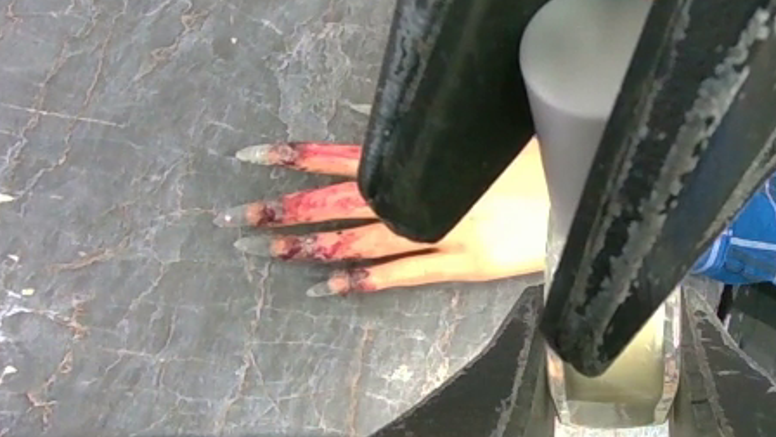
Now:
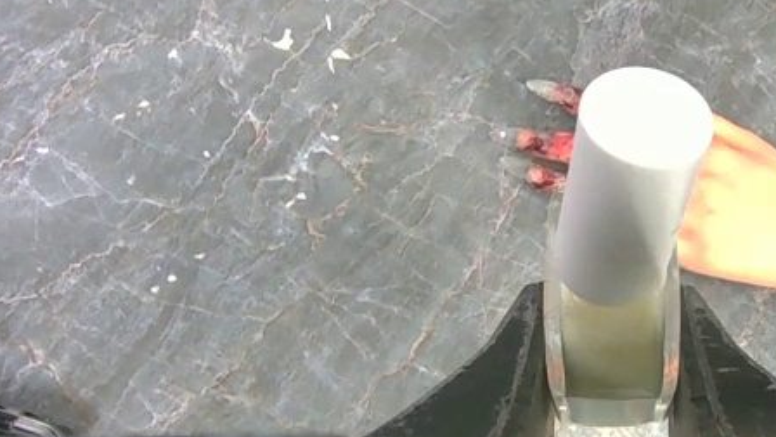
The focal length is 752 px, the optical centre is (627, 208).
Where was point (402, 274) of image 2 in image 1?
[166, 405]
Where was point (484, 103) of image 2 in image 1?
[196, 191]
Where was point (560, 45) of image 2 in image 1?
[262, 102]
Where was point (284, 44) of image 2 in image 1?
out of view
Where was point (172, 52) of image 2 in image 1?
out of view
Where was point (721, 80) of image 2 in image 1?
hidden
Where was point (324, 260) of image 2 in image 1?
[66, 427]
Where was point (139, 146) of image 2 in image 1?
out of view
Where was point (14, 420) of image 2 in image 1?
out of view
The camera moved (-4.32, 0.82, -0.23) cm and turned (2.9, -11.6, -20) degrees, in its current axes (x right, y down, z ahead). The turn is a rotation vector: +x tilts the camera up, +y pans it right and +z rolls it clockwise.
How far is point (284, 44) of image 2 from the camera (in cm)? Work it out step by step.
Match in image 1: out of view, so can't triangulate
Estimated depth ≈ 34.9 cm
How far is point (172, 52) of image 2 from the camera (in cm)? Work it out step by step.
Match in image 1: out of view, so can't triangulate
Estimated depth ≈ 33.0 cm
